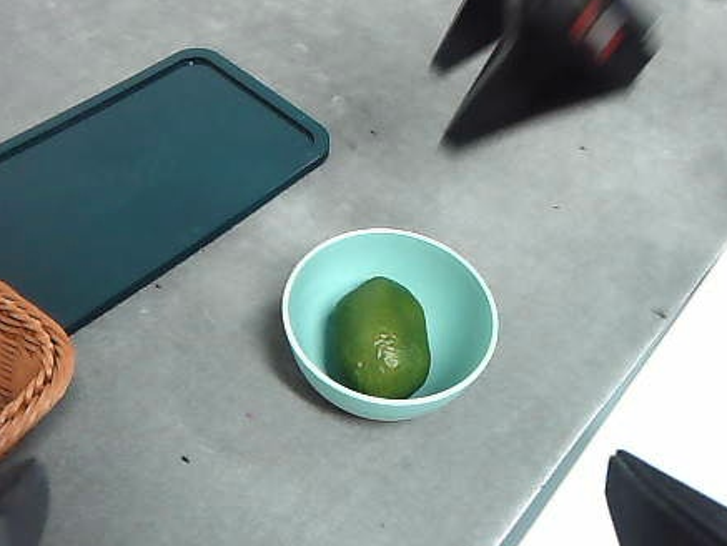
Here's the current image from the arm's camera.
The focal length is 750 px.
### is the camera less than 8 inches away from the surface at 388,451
Nope

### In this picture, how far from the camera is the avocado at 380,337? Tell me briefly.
I'd say 16.5 inches.

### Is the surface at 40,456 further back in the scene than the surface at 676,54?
Nope

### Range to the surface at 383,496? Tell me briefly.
Depth: 16.1 inches.

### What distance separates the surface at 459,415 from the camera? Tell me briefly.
That's 17.6 inches.

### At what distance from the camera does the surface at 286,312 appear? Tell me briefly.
Maybe 16.4 inches.

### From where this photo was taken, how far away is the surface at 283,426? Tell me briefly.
About 16.9 inches from the camera.

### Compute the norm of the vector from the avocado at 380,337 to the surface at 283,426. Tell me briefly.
It comes to 3.0 inches.

